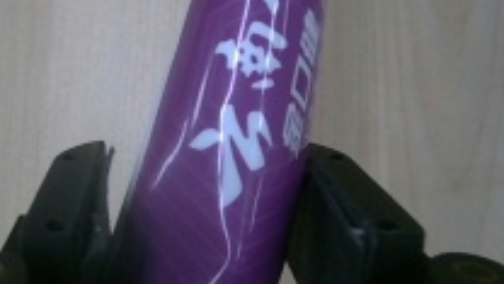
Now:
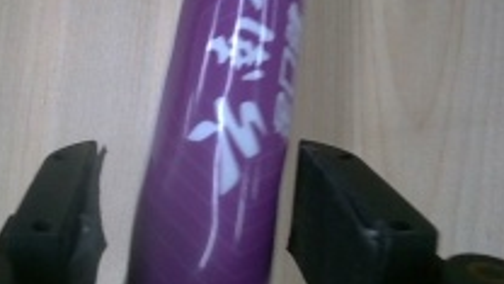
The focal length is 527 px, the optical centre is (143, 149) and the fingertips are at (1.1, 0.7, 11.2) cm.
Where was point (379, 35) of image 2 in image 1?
[408, 79]
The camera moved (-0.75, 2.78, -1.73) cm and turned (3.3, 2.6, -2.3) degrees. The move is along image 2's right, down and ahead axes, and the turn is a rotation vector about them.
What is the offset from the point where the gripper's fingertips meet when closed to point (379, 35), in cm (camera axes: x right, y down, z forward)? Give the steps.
In image 1: (408, 79)
Lens distortion: small
Corrected for the turn = (408, 79) rotated by (-3.3, -2.6, 2.3) degrees = (379, 121)
Parallax in y = 121 − 35 = 86 px
Pixels from centre = 121 − 149 = -28 px
Depth = (focal length × move down − pixels from centre × move ahead) ÷ parallax = (527 × 2.78 − (-28) × (-1.73)) ÷ 86 = (1465.06 − 48.44) ÷ 86 = 1416.62 ÷ 86 = 16.5 cm
Right of the camera = (x − centre x) × depth ÷ focal length = (379 − 143) × 16.5 ÷ 527 = 7.4 cm
Down from the camera = (y − centre y) × depth ÷ focal length = (35 − 149) × 16.5 ÷ 527 = -3.6 cm
From the fingertips = (right, down, depth) − fingertips = (7.4, -3.6, 16.5) − (1.1, 0.7, 11.2) = (6.3, -4.3, 5.3) cm
Would the fingertips close on that exact spot? no
